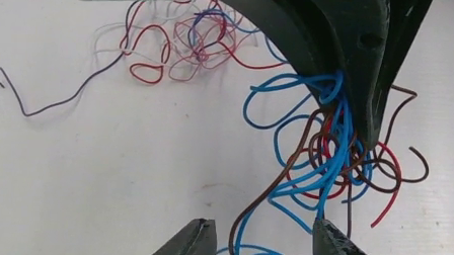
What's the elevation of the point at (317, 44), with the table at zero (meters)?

Its height is 0.219 m.

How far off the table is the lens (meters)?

The camera is at 0.356 m.

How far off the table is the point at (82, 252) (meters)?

Its height is 0.000 m.

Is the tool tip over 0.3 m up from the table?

no

